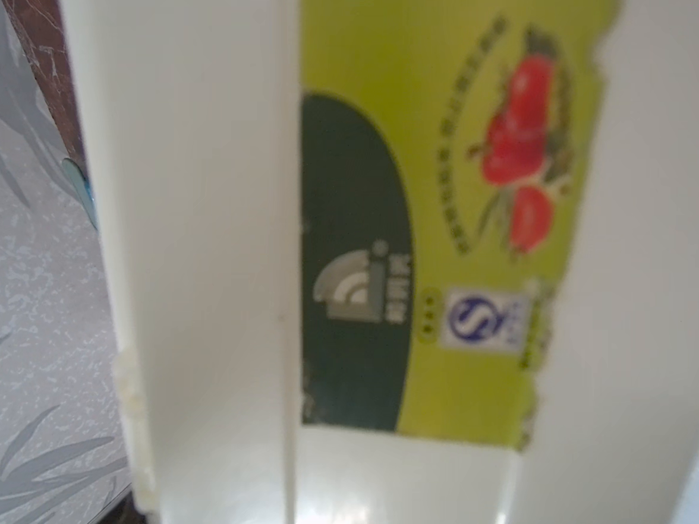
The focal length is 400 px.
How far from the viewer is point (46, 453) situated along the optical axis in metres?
0.571

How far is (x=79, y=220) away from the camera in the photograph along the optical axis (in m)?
0.540

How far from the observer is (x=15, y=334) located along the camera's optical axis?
1.672ft

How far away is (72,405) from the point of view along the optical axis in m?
0.587

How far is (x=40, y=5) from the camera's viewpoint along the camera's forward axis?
0.349m

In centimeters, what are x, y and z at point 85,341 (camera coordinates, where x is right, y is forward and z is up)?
(-38.4, 58.1, -10.8)

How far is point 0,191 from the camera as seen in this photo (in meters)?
0.468

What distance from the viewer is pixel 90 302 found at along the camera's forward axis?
1.884 ft

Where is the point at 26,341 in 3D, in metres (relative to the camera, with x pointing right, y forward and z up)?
(-0.422, 0.522, -0.097)

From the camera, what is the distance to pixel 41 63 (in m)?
0.397

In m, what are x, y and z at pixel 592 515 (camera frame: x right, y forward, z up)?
(0.035, 0.057, -0.034)

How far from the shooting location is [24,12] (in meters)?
0.370
